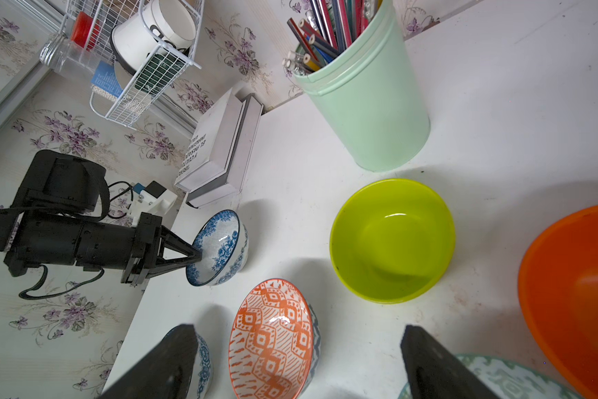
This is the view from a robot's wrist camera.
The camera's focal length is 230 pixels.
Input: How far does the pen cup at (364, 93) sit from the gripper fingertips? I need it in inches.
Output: Around 8.0 inches, I'd say.
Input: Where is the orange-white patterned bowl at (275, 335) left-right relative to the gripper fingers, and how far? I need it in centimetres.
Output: About 2.5 centimetres to the left, I think.
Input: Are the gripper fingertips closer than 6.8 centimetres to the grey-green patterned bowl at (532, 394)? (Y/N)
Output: N
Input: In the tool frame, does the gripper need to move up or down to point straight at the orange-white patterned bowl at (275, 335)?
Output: You'd move down.
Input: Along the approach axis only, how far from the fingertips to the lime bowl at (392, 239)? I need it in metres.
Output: 0.145 metres along the approach axis.
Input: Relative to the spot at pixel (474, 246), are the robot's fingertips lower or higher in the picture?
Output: The robot's fingertips are lower in the picture.
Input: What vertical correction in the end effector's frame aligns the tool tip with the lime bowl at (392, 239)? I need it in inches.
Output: The up/down move of the end effector in its own frame that lines it up with the lime bowl at (392, 239) is 2.1 inches down.
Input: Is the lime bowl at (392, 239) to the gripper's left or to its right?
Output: Right, that's it.
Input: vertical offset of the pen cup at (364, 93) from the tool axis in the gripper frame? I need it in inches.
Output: The up/down move of the end effector in its own frame that lines it up with the pen cup at (364, 93) is 3.1 inches up.
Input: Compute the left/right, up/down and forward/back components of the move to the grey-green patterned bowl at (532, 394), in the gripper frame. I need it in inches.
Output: Move the gripper 5.4 inches to the right, 2.5 inches down and 0.5 inches forward.
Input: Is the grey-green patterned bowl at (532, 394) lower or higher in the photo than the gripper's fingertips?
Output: The grey-green patterned bowl at (532, 394) is lower in the photo.
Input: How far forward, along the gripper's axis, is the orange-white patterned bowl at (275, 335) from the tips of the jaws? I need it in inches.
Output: Around 4.9 inches to go.
